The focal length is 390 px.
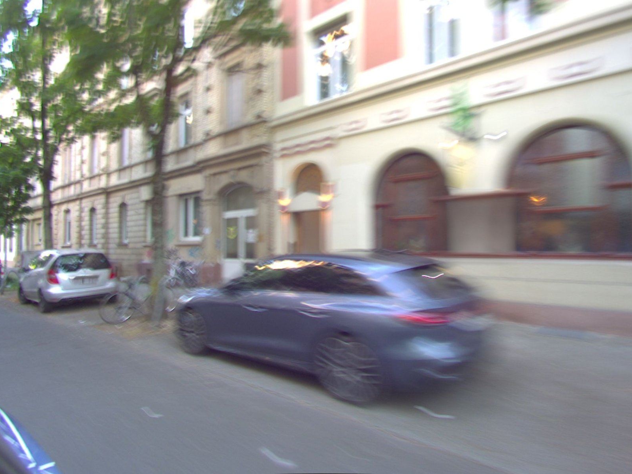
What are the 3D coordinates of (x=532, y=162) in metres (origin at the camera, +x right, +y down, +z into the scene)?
(3.96, -1.32, 7.09)

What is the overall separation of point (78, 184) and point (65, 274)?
47.1ft

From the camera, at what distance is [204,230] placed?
13.6 metres

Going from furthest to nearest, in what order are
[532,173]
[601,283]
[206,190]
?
[206,190]
[532,173]
[601,283]

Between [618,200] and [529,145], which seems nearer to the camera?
[618,200]

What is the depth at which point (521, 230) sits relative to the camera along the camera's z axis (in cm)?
721

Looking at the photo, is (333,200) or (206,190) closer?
(333,200)

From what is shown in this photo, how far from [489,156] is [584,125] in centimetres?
154

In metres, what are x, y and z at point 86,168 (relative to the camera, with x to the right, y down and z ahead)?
(-12.31, -3.55, 21.49)

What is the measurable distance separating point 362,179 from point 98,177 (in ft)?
53.2

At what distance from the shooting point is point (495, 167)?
23.9ft

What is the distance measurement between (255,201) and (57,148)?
7669mm

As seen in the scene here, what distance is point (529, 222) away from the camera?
7084 millimetres

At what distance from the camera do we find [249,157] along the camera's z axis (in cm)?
1193

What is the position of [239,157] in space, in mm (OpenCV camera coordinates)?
(-2301, -2342, 12055)

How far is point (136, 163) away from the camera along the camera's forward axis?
58.2 feet

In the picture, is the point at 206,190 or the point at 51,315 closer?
the point at 51,315

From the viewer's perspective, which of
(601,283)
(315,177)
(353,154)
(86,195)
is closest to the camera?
(601,283)

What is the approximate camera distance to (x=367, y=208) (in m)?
9.31

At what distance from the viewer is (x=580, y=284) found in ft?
20.8

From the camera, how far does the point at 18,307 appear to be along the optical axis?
12.1 metres

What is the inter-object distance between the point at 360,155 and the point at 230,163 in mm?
4972

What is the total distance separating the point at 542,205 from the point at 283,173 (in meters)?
6.67
